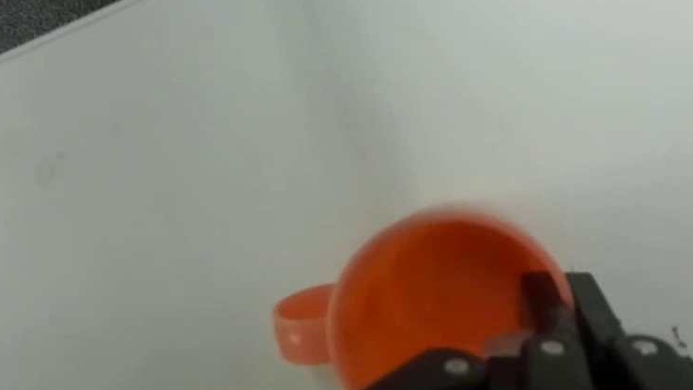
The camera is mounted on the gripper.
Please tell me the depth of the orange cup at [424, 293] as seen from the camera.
18.6 centimeters
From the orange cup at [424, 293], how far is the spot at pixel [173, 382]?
9.4 centimeters
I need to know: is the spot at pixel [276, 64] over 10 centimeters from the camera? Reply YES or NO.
YES
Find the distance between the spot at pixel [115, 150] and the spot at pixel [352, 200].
7.4 centimeters
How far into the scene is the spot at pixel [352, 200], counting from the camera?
19.6 centimeters
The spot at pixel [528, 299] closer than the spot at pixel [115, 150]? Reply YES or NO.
YES
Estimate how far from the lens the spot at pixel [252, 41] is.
19.4 centimeters
